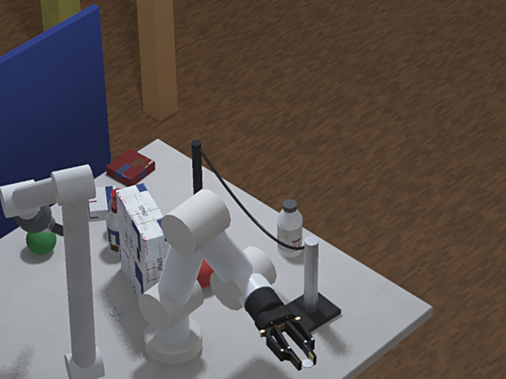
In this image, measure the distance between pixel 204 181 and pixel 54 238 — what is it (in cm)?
40.3

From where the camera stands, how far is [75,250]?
3.379m

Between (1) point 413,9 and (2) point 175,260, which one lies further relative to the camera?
(1) point 413,9

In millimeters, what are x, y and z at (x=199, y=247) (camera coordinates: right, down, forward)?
(-101, 110, 3530)

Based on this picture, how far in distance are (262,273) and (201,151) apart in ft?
1.307

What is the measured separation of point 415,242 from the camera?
4.978m

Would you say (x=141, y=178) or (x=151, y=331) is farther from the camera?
(x=141, y=178)

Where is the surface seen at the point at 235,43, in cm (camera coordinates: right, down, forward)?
(-5.4, -44.4, 567.7)

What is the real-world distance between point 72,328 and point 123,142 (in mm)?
1805

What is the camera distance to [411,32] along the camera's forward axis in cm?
571.2

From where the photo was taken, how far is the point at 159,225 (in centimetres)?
380.2

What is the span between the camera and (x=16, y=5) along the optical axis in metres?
5.843

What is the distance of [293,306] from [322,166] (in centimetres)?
135.5

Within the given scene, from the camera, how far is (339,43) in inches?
223.31

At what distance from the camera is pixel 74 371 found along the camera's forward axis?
3628 millimetres

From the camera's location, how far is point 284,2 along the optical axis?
5842mm

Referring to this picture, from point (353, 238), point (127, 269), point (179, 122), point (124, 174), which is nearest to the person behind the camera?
point (127, 269)
